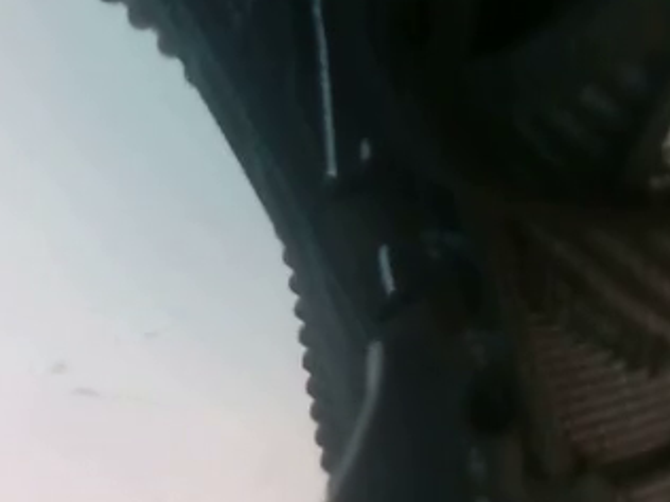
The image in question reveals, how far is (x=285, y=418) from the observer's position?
1.325 feet

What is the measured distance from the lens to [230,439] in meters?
0.401

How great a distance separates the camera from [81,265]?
0.413 m

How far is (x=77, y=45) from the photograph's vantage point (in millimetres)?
433

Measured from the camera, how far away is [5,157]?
0.422m

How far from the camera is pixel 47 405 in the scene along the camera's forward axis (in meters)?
0.402

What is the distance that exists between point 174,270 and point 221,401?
45 mm

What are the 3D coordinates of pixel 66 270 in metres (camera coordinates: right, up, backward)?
(-0.087, -0.006, -0.413)

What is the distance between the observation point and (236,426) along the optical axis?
0.402 meters

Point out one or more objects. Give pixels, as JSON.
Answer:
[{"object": "shoe", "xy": [562, 87]}]

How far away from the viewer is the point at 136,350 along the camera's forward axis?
407 mm

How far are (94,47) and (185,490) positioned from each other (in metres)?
0.153

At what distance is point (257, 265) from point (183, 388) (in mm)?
46

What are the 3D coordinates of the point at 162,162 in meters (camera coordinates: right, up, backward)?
(-0.058, 0.030, -0.423)
